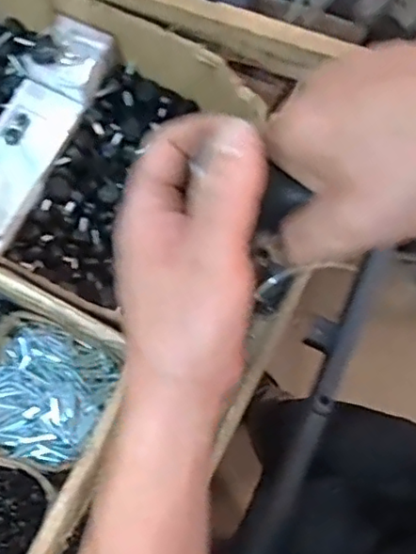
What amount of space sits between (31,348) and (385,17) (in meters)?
0.548

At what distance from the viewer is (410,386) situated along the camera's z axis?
1633 millimetres

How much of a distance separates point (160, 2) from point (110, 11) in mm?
60

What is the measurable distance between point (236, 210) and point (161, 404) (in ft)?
0.321

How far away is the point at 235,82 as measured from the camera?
0.727 meters

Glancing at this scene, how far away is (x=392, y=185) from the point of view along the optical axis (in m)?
0.275

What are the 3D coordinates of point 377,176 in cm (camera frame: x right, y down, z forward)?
(6.9, -4.1, 27.6)

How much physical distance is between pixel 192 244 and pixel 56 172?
503 millimetres

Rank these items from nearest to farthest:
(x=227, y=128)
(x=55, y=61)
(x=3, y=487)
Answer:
(x=227, y=128)
(x=3, y=487)
(x=55, y=61)

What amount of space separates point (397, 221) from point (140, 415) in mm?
144

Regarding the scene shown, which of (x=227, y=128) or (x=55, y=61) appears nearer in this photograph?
(x=227, y=128)

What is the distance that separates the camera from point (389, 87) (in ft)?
0.911

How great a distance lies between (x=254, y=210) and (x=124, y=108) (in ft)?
1.810

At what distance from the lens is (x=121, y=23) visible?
729 mm

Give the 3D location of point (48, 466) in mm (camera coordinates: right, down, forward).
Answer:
(-173, 207, 626)

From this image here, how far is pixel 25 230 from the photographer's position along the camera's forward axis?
28.34 inches

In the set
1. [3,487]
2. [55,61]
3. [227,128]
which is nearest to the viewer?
[227,128]

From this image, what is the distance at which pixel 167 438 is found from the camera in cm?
29.0

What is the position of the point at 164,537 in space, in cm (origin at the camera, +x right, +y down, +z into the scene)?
(-2.2, 13.0, 29.3)

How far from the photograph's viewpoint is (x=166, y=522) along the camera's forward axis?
292 millimetres

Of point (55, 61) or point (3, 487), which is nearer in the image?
point (3, 487)

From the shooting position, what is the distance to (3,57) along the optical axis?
0.800m
